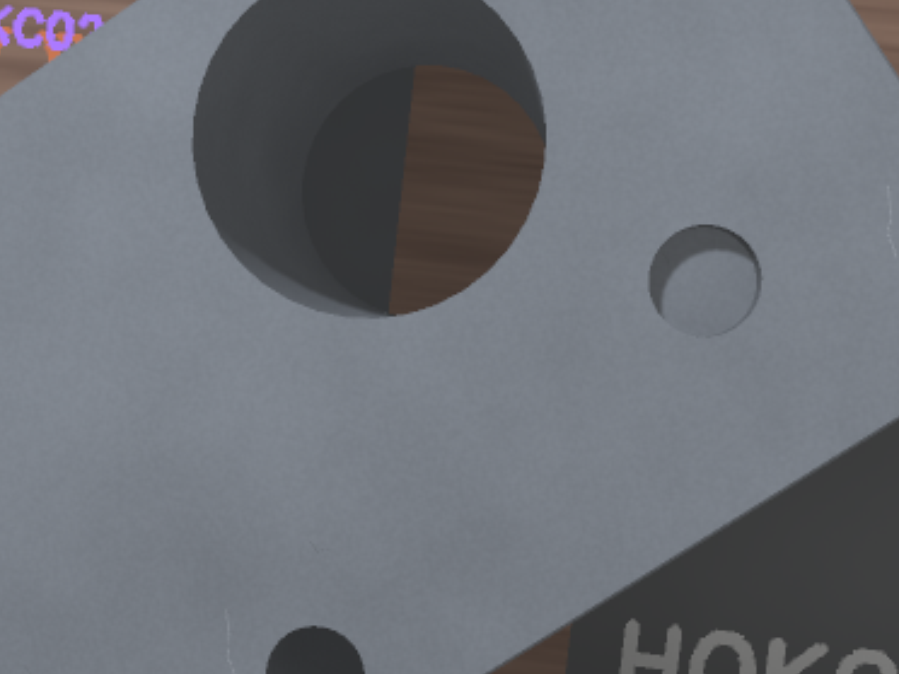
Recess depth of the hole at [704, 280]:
0.4 cm
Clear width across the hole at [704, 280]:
1.5 cm
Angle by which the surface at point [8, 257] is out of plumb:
90 deg
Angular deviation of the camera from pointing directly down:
6 deg
